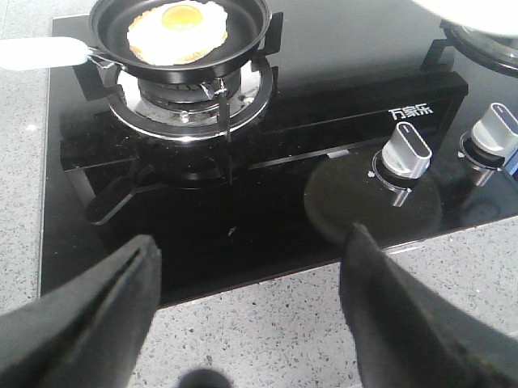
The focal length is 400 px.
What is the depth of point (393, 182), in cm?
35.5
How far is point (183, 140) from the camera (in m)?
0.378
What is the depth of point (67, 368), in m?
0.068
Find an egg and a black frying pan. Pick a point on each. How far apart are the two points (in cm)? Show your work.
Egg: pixel (176, 32), depth: about 37.1 cm
Black frying pan: pixel (248, 18), depth: about 39.2 cm
Difference across the image: about 7.0 cm
Depth difference = 39.2 - 37.1 = 2.1 cm
Distance = sqrt(difference across the image^2 + depth difference^2) = sqrt(7.0^2 + 2.1^2) = 7.3 cm
